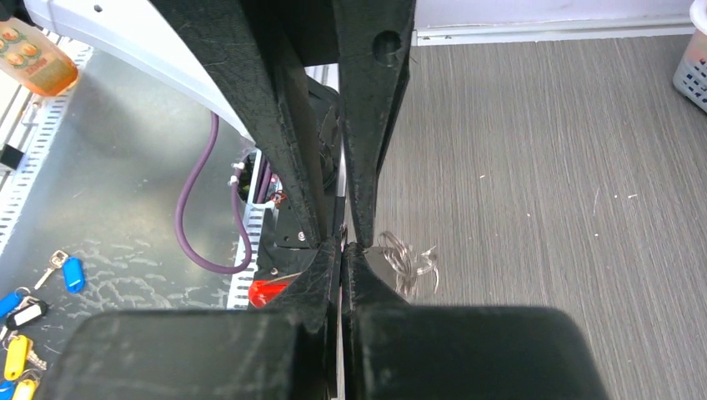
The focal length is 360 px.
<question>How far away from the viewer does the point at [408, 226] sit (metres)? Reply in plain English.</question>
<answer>The photo places the point at [408, 226] at a depth of 0.430 m.</answer>
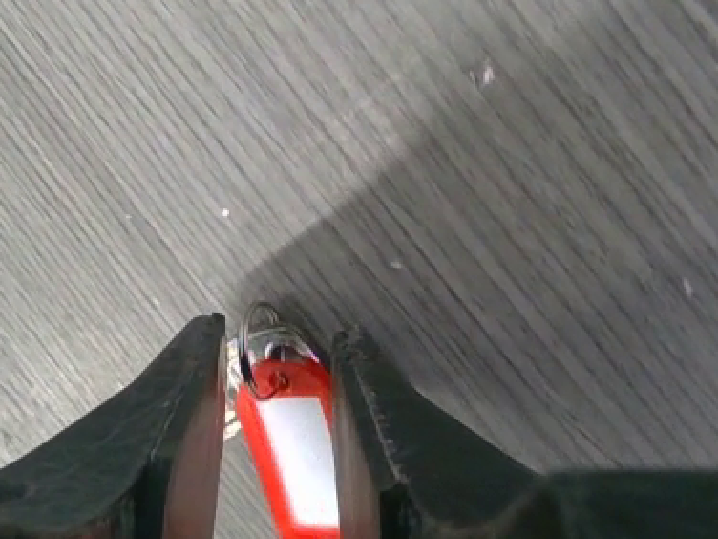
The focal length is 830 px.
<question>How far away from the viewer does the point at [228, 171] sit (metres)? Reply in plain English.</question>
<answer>The photo places the point at [228, 171] at a depth of 0.147 m.</answer>
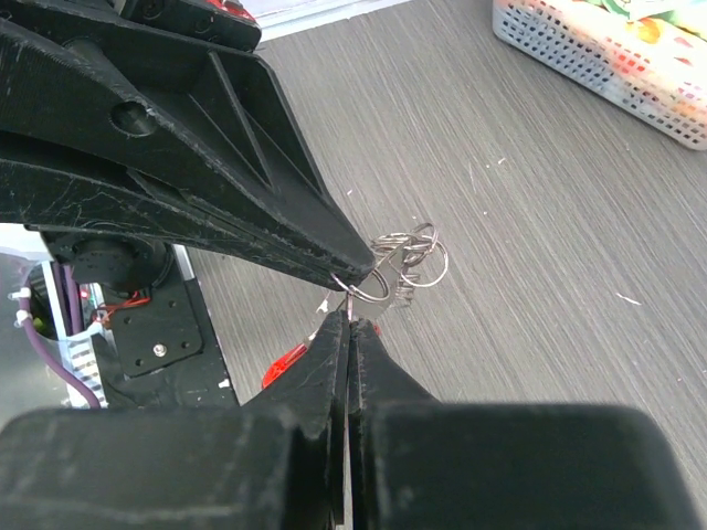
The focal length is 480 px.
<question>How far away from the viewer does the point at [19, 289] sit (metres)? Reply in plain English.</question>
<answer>The photo places the point at [19, 289] at a depth of 0.434 m.</answer>
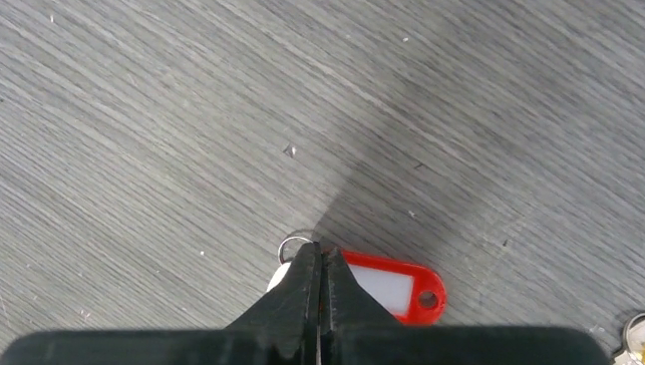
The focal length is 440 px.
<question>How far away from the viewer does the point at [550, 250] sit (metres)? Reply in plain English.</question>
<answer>The photo places the point at [550, 250] at a depth of 0.137 m.</answer>
